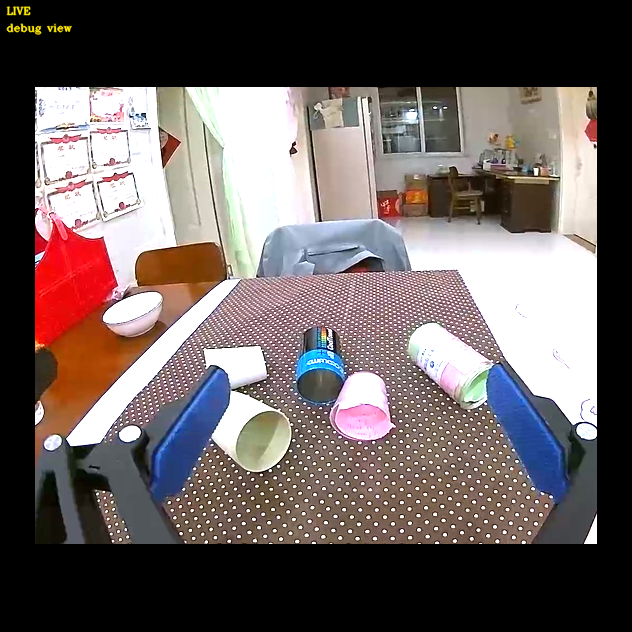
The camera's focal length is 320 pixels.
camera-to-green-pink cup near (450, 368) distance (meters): 0.37
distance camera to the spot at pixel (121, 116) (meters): 1.08
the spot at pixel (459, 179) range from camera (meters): 4.15
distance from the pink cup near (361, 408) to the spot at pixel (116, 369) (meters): 0.50
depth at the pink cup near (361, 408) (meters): 0.36
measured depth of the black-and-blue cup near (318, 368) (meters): 0.40
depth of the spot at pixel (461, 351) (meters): 0.37
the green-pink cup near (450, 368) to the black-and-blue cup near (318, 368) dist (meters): 0.17
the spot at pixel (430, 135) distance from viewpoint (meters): 4.27
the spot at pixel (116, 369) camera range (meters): 0.55
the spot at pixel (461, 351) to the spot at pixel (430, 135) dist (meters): 5.13
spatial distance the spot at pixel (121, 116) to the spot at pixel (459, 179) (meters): 4.52
